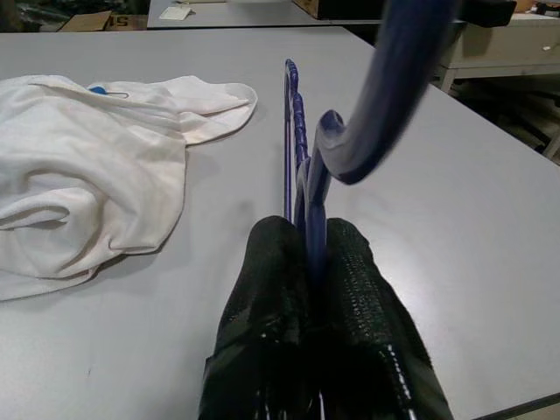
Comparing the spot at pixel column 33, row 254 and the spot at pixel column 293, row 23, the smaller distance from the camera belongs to the spot at pixel column 33, row 254.
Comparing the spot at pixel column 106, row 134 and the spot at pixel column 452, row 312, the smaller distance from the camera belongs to the spot at pixel column 452, row 312.
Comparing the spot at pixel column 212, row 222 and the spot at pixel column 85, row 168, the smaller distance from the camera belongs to the spot at pixel column 85, row 168.
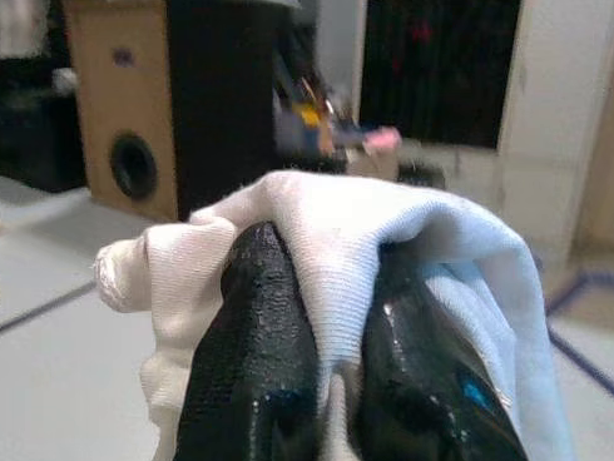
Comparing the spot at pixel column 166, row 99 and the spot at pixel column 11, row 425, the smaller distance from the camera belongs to the spot at pixel column 11, row 425.
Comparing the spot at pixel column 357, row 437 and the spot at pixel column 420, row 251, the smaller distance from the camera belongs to the spot at pixel column 357, row 437.
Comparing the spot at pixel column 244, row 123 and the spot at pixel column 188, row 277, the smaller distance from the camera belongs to the spot at pixel column 188, row 277.
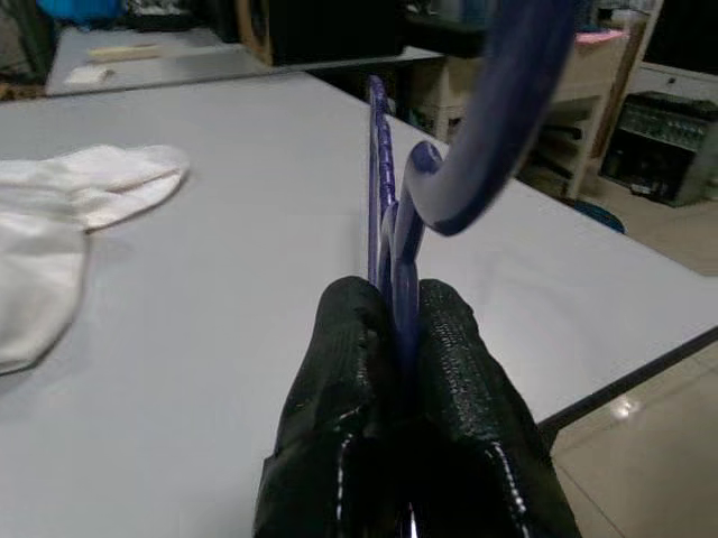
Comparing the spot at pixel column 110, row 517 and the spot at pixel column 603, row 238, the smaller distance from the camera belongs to the spot at pixel column 110, row 517.
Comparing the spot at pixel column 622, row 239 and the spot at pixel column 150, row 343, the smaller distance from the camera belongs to the spot at pixel column 150, row 343.
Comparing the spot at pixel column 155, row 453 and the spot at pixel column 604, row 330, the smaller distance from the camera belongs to the spot at pixel column 155, row 453.
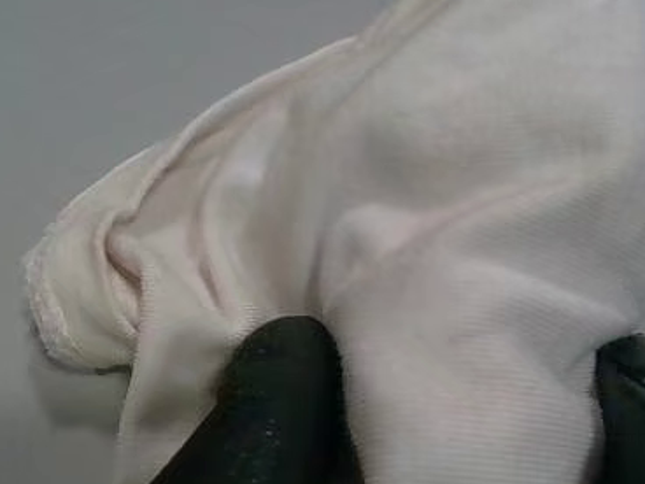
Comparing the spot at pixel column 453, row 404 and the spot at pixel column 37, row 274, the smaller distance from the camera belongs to the spot at pixel column 453, row 404.
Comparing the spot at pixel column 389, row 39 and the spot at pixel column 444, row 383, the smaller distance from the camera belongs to the spot at pixel column 444, row 383.
